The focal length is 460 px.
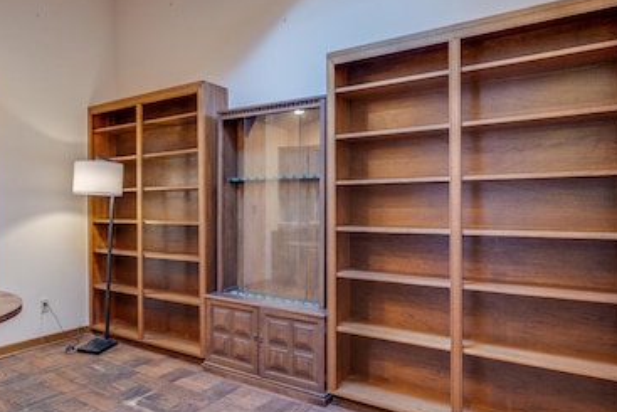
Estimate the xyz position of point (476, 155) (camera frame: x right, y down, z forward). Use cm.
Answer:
(92, -29, 286)

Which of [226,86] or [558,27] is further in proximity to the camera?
[226,86]

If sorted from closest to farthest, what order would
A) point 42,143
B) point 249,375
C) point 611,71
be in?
point 611,71 → point 249,375 → point 42,143

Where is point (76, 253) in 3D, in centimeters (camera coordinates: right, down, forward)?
(-227, 46, 412)

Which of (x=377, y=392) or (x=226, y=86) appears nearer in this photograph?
(x=377, y=392)

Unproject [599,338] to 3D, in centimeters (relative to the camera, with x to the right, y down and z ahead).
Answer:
(142, 67, 262)

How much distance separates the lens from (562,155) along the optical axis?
270 centimetres

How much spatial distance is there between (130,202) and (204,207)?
3.68 ft

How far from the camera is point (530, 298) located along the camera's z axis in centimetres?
277

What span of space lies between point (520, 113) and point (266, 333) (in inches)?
80.8

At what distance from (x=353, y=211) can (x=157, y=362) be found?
6.58 ft

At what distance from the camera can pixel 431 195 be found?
2985 mm

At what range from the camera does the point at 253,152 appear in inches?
142

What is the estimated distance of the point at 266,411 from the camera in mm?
2860

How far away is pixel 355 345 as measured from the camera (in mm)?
3226

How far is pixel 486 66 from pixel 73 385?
329cm

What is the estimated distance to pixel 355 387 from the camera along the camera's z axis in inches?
120

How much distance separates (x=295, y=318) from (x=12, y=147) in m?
2.82

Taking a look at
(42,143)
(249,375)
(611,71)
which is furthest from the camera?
(42,143)

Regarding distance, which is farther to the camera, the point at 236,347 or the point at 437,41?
the point at 236,347

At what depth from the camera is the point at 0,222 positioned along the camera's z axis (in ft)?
11.5

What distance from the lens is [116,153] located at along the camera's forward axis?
14.3ft

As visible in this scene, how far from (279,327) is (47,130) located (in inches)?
109
